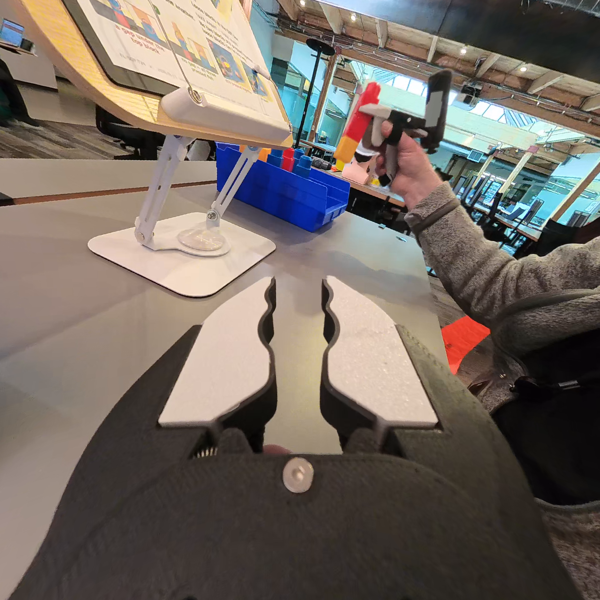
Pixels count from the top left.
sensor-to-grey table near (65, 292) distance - 233 millimeters
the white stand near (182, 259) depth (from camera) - 324 millimeters
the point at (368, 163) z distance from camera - 1774 millimeters
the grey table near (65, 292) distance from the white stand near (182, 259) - 121 millimeters
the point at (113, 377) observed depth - 183 millimeters
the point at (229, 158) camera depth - 558 millimeters
